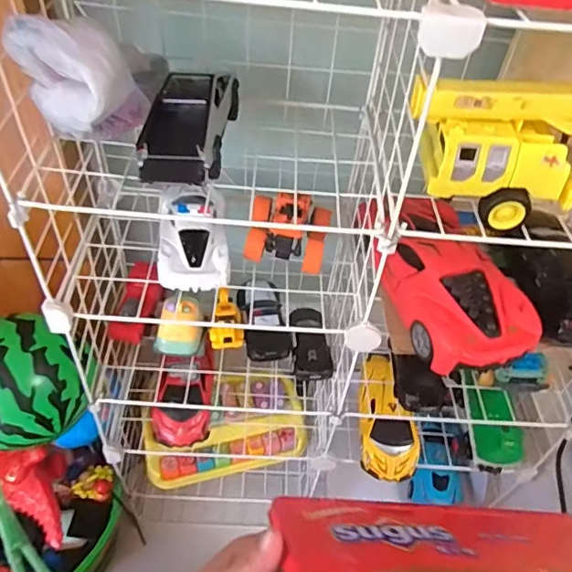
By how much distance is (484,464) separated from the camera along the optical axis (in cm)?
75.5

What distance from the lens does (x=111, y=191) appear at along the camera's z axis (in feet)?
2.125

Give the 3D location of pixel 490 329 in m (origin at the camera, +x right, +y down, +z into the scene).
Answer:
(0.188, 0.040, 0.482)

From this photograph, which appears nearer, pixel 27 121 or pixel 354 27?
pixel 27 121

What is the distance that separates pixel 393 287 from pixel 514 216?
143 mm

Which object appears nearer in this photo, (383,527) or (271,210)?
(383,527)

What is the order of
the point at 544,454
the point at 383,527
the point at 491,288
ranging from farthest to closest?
the point at 544,454 > the point at 491,288 > the point at 383,527

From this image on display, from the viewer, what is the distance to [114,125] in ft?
1.569

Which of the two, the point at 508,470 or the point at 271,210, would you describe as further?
the point at 508,470

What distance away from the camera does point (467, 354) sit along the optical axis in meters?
0.471

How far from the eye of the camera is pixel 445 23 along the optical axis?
0.303 meters

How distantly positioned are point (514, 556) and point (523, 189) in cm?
27.5

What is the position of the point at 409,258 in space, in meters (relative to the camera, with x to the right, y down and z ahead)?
(0.128, -0.029, 0.541)

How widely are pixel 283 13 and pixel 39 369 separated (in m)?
0.452

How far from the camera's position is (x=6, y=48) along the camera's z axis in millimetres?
399

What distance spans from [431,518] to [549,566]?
8.2 cm

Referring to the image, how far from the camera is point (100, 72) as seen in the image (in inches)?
15.55

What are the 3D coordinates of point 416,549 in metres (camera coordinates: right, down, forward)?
(0.087, 0.176, 0.348)

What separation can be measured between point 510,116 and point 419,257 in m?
0.166

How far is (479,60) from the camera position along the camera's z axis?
22.43 inches

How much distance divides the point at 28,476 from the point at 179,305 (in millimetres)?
338

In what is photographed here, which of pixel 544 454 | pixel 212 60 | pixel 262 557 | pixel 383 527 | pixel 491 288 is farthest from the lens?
pixel 544 454

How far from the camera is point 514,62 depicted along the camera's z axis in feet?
1.818
